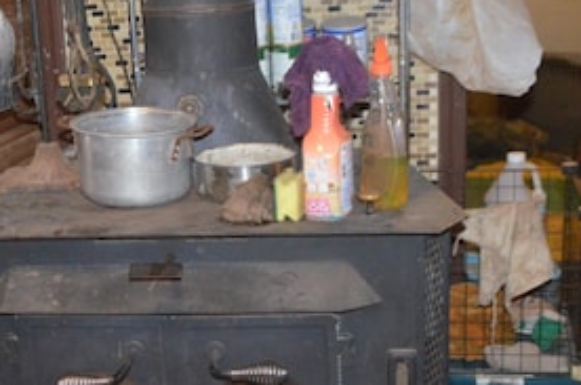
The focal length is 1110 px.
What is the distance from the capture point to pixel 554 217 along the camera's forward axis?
4.42 m

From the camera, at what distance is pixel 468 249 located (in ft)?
9.31

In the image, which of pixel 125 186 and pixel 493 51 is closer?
pixel 125 186

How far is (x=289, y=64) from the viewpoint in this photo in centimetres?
265

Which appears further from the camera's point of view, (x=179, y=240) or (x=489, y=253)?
(x=489, y=253)

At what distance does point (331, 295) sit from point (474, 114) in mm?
4345

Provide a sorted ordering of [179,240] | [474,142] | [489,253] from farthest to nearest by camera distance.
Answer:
1. [474,142]
2. [489,253]
3. [179,240]

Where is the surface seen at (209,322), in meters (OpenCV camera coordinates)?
(-0.15, 0.24, 2.01)

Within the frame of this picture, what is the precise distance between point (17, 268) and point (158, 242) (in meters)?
0.28

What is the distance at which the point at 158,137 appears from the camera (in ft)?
6.78

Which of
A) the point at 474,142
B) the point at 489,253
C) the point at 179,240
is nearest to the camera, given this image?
the point at 179,240

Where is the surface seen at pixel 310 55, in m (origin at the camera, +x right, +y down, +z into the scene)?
(0.04, -0.29, 2.42)

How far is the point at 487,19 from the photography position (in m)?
2.74

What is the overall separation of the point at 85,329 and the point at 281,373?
14.6 inches

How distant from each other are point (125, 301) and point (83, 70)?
0.66 m

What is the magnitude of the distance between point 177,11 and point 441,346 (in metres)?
0.84

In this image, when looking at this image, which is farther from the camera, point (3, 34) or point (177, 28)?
point (3, 34)

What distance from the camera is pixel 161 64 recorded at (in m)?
2.28

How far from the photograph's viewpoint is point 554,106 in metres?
6.04

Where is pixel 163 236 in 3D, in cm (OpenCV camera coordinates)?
(-23, 8, 200)

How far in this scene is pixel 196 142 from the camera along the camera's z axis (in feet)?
7.44

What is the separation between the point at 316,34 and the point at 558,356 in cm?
95

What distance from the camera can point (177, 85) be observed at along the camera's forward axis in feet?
7.42
